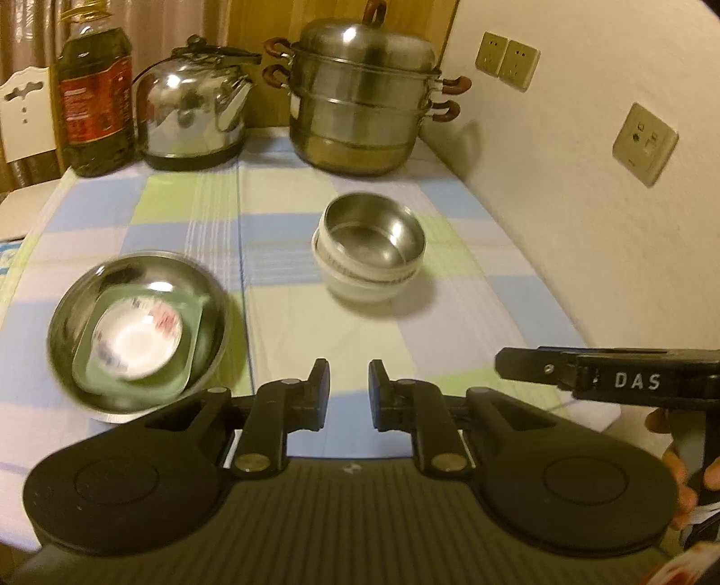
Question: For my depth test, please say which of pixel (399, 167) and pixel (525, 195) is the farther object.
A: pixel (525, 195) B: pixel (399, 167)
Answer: B

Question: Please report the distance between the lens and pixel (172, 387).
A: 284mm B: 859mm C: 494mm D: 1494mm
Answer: A

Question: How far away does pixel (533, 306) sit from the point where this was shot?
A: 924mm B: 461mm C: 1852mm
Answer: B

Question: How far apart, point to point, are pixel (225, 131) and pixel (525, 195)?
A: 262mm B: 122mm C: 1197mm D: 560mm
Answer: D

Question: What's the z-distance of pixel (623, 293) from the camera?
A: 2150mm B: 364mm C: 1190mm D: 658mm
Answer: B

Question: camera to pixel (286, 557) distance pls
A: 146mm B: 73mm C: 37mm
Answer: C

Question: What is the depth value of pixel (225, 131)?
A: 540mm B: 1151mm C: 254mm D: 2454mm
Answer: A

